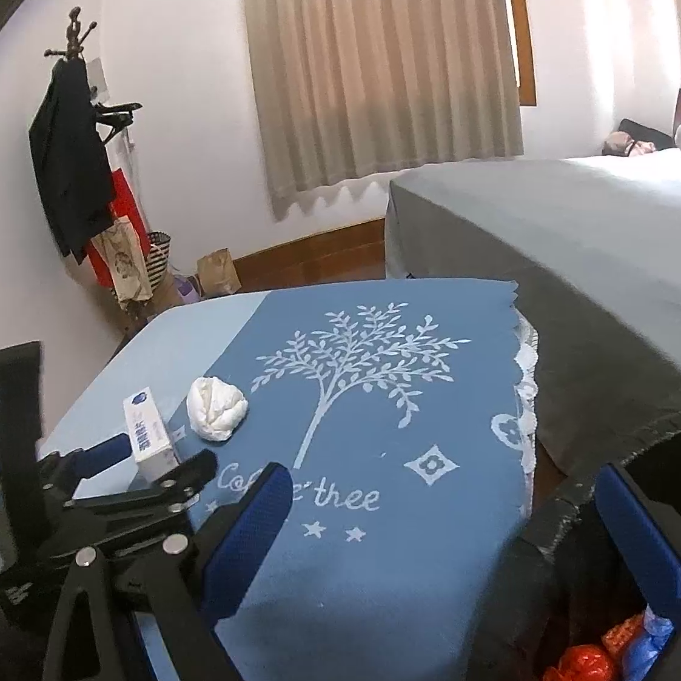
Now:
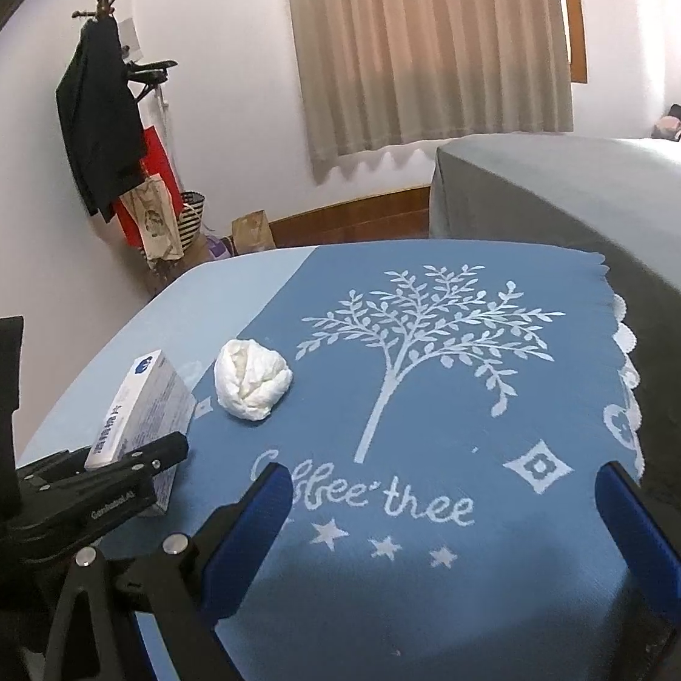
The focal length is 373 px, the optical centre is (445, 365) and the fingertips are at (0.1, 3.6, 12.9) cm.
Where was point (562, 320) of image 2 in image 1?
[467, 346]
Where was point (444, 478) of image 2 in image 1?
[359, 477]
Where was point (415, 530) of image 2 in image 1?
[336, 516]
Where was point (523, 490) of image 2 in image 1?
[418, 483]
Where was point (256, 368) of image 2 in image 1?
[219, 399]
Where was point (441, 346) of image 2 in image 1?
[364, 375]
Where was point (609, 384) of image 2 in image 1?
[503, 397]
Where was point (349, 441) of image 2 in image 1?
[290, 453]
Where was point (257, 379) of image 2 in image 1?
[220, 408]
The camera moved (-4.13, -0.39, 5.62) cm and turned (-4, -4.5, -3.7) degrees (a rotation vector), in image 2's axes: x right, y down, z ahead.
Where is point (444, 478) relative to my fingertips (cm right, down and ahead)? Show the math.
Match in image 1: (359, 477)
Lens distortion: too large to triangulate
Depth by eye ≈ 18.1 cm
Right of the camera = (x − centre x) × depth ÷ focal length = (444 − 445) × 18.1 ÷ 373 = 0.0 cm
Down from the camera = (y − centre y) × depth ÷ focal length = (478 − 365) × 18.1 ÷ 373 = 5.5 cm
Offset = (right, down, depth) − fingertips = (0.0, 5.5, 18.1) − (0.1, 3.6, 12.9) = (-0.1, 1.9, 5.2) cm
Is that point where the fingertips would close? no
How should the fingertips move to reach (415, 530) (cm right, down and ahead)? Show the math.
Match in image 1: (336, 516)
Lens distortion: too large to triangulate
Depth by eye ≈ 16.0 cm
Right of the camera ≈ -1.4 cm
Down from the camera ≈ 7.6 cm
Offset = (right, down, depth) − fingertips = (-1.4, 7.6, 16.0) − (0.1, 3.6, 12.9) = (-1.5, 4.0, 3.1) cm
Is that point where the fingertips would close? no
